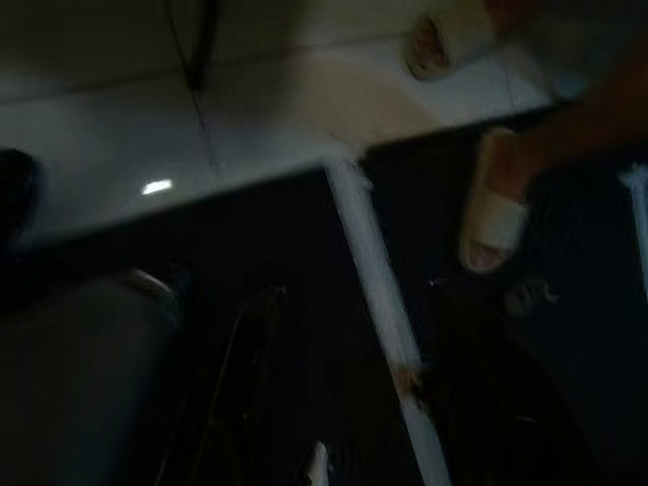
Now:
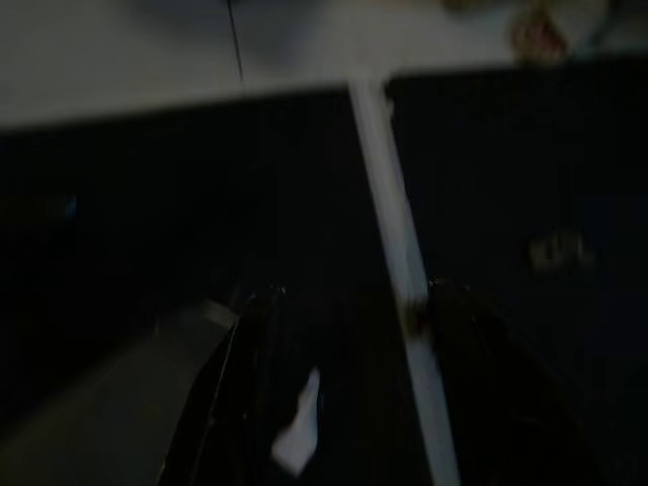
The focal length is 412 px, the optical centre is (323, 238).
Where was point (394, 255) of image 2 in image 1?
[384, 324]
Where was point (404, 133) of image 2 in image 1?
[382, 204]
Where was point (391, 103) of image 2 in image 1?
[367, 176]
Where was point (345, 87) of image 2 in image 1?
[321, 166]
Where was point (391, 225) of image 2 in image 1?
[379, 296]
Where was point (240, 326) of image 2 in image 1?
on the gripper
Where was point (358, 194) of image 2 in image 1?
[346, 272]
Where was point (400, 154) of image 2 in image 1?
[380, 226]
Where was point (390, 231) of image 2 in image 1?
[378, 302]
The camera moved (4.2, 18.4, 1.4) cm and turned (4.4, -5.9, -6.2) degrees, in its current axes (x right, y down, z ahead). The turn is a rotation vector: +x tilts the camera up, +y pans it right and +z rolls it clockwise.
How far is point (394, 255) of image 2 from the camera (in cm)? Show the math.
Same point in image 1: (384, 324)
Lens distortion: small
Without the rotation = (384, 324) rotated by (-4.4, 5.9, 6.2) degrees = (418, 368)
Parallax in y = 368 - 255 = 113 px
Pixels from centre = 368 - 238 = 130 px
Depth = (focal length * move down - pixels from centre * move ahead) / parallax = (412 * 18.4 - 130 * 1.4) / 113 = (7580.8 - 182) / 113 = 7398.8 / 113 = 65.5 cm
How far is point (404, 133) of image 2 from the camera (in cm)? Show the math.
Same point in image 1: (382, 204)
Lens distortion: small
Without the rotation = (382, 204) rotated by (-4.4, 5.9, 6.2) degrees = (428, 244)
Parallax in y = 244 - 133 = 111 px
Pixels from centre = 244 - 238 = 6 px
Depth = (focal length * move down - pixels from centre * move ahead) / parallax = (412 * 18.4 - 6 * 1.4) / 111 = (7580.8 - 8.4) / 111 = 7572.4 / 111 = 68.2 cm
